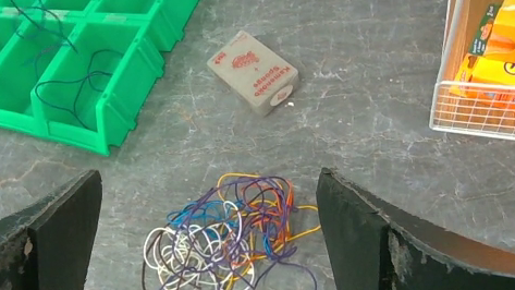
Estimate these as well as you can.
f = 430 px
Q1. After the wrist spins the camera 360 degrees about its viewing axis, where does the green six-bin tray at <130, 35> appear, right or left?
1) right
2) left
A1. 2

Q2. Reading the photo left to right like a line of English text, do you come to the green six-bin tray at <130, 35> before or after the photo's centre?
1) after
2) before
A2. 2

